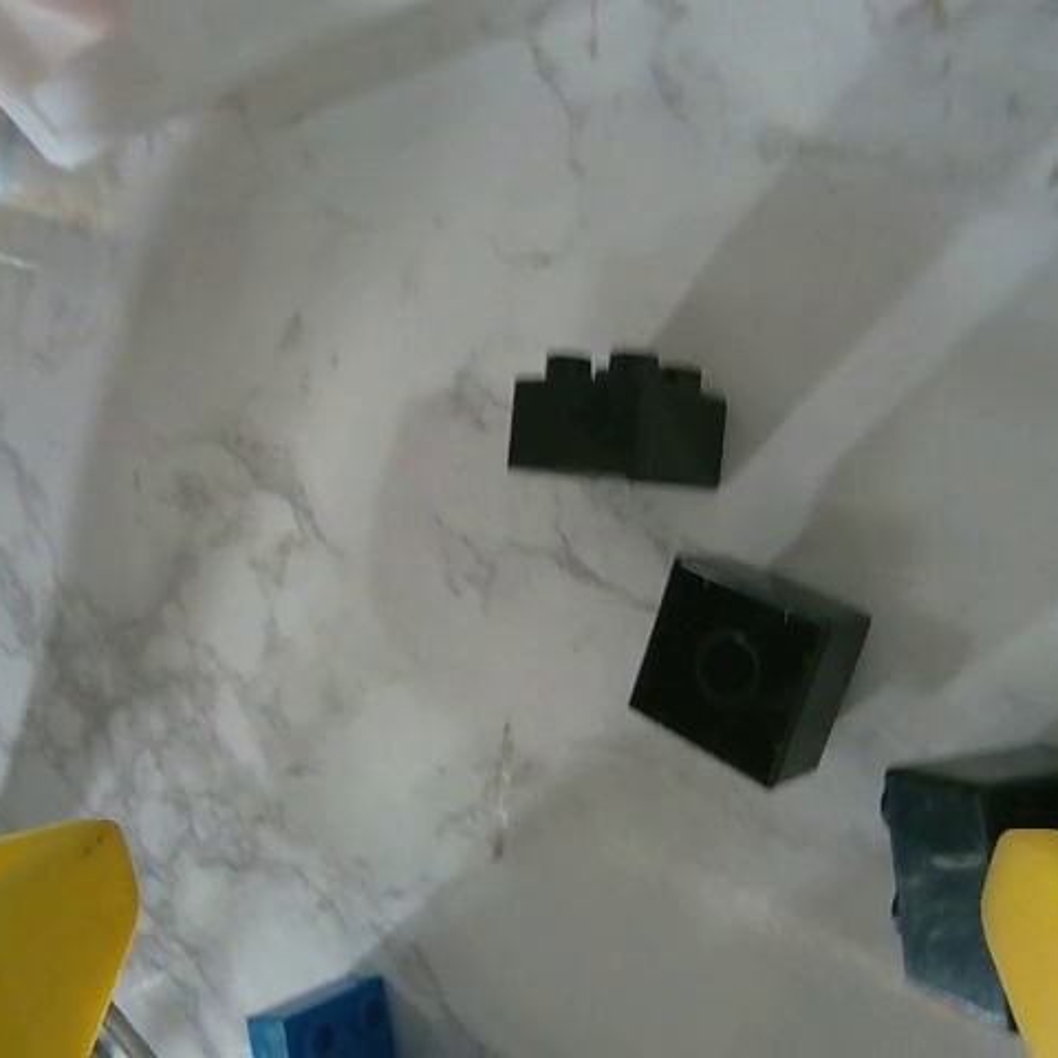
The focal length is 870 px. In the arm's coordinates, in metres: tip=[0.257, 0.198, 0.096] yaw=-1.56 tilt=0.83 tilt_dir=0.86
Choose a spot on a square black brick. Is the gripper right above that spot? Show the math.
Square black brick: pixel (750, 666)
Where the gripper would land: (861, 762)
Error right in the picture ≈ -0.011 m
Error up in the picture ≈ 0.018 m
Picture right, in the arm's axes = (cos(yaw), sin(yaw)) = (cos(-1.56), sin(-1.56)) = (0.011, -1.000)
Picture up, in the arm's axes = (-sin(yaw), cos(yaw)) = (1.000, 0.011)
Move = error right * picture right + error up * picture up = -0.011 * (0.011, -1.000) + 0.018 * (1.000, 0.011) = (0.018, 0.011) m
New position = tip + move = (0.257, 0.198) + (0.018, 0.011) = (0.275, 0.209) m
Length of the move = sqrt(0.018^2 + 0.011^2) = 0.021 m
Lined up (within 0.02 m)? 0.021 >= 0.02, so no
